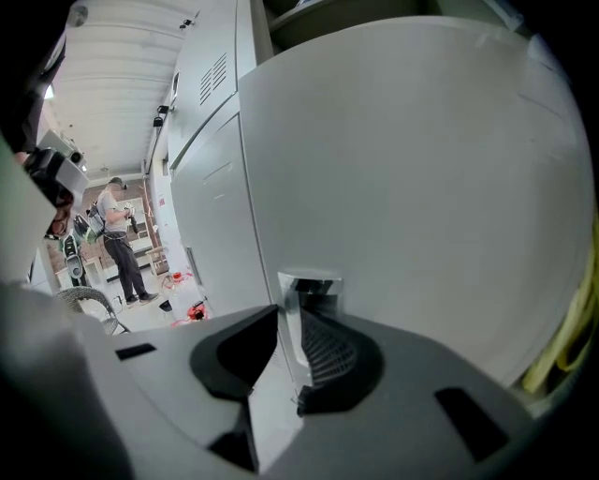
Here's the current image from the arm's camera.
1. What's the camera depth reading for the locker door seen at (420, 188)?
0.049 meters
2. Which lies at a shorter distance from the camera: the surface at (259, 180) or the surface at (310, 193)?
the surface at (310, 193)
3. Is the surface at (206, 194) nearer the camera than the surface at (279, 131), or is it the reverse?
the surface at (279, 131)
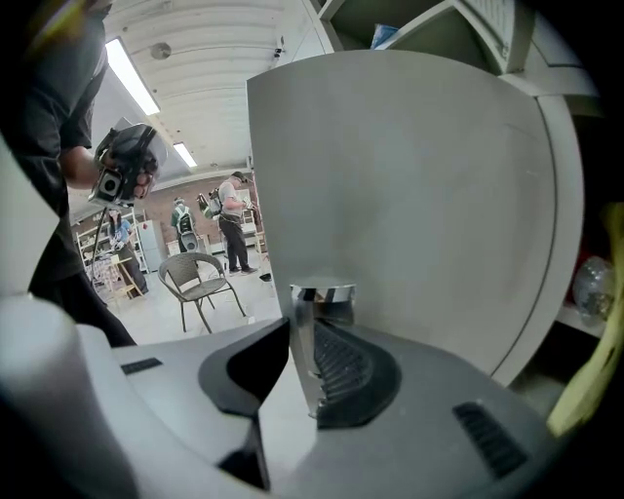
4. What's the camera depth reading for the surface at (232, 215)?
2.117 meters
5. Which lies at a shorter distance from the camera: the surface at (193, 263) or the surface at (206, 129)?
the surface at (193, 263)
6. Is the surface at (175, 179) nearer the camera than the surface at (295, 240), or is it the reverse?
the surface at (295, 240)
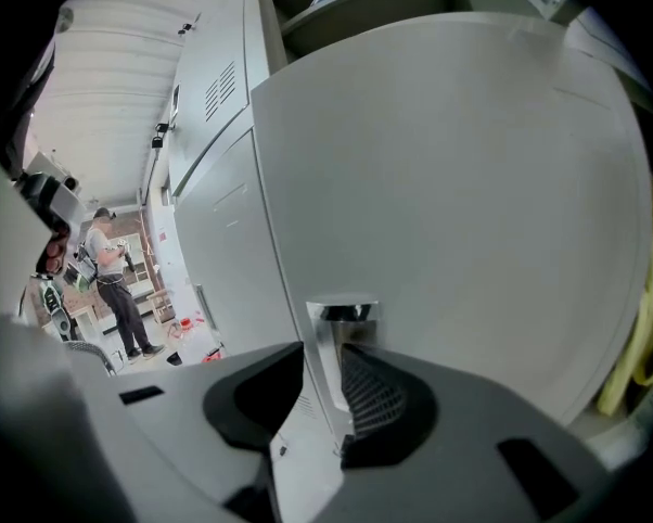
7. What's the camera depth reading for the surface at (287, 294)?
0.144 meters
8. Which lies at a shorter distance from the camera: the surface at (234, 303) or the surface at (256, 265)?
the surface at (256, 265)
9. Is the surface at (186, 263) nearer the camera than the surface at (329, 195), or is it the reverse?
the surface at (329, 195)
